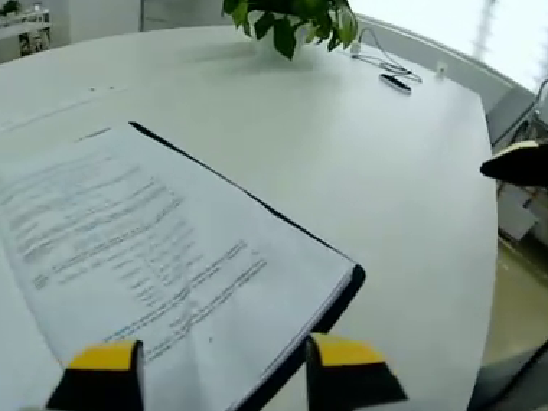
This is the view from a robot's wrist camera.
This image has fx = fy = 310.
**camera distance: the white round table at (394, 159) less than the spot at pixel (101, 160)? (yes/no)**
No

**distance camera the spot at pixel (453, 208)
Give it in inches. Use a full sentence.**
From the lens, the spot at pixel (453, 208) is about 13 in away.

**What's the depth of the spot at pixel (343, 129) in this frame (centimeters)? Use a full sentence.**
Looking through the camera, the spot at pixel (343, 129) is about 43 cm away.

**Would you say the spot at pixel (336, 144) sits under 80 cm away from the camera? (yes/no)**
Yes

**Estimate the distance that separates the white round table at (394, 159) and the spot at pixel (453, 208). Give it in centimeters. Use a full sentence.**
The distance separating the white round table at (394, 159) and the spot at pixel (453, 208) is roughly 11 cm.

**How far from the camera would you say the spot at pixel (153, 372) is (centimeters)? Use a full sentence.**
The spot at pixel (153, 372) is at a depth of 13 cm.

